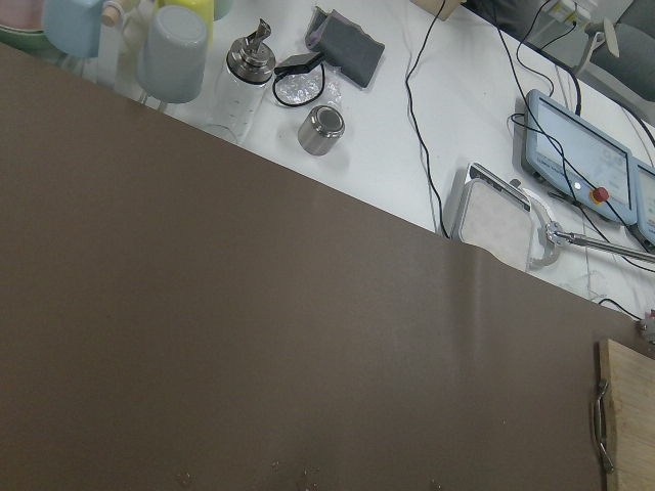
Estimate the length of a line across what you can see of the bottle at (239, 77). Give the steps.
Physical span ≈ 4.9 cm
Endpoints: (222, 71), (265, 88)
Span in pixels = √((265 − 222)² + (88 − 71)²) = 46 px
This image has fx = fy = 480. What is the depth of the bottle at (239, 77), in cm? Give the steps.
Distance from the camera = focal length × physical span / span in pixels = 480 × 4.9 / 46 = 51.1 cm
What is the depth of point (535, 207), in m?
0.888
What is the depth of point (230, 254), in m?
0.481
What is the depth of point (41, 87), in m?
0.457
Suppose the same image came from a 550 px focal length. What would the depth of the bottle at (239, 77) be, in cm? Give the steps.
Distance from the camera = focal length × physical span / span in pixels = 550 × 4.9 / 46 = 58.6 cm
